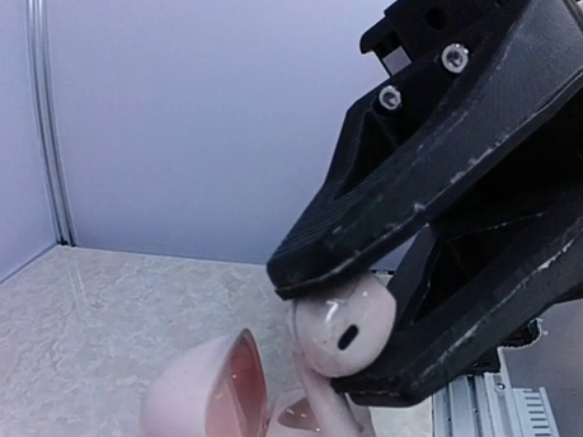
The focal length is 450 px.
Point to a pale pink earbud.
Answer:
(348, 316)

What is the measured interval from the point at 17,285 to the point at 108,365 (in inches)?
12.82

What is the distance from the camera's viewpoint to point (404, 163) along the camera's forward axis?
0.062 m

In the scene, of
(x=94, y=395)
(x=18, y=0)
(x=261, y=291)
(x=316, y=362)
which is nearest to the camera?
(x=316, y=362)

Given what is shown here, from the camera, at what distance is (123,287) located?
66.5 centimetres

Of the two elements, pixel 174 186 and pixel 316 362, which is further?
pixel 174 186

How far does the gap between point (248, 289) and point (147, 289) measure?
157 millimetres

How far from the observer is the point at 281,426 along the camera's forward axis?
8.0 centimetres

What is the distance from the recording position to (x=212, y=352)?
79 mm

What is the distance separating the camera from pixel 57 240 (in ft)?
2.909

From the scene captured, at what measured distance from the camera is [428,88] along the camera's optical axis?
11.1 centimetres

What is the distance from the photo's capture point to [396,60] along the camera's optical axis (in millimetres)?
125

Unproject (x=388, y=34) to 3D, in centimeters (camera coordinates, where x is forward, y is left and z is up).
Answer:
(12.2, -2.8, 5.4)

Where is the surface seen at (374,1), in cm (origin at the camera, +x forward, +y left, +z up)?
(62.0, -12.2, 32.9)

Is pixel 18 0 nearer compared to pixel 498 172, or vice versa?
pixel 498 172

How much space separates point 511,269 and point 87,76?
86.5 cm

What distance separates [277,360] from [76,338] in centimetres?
27.3

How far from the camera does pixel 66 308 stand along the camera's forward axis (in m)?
0.608
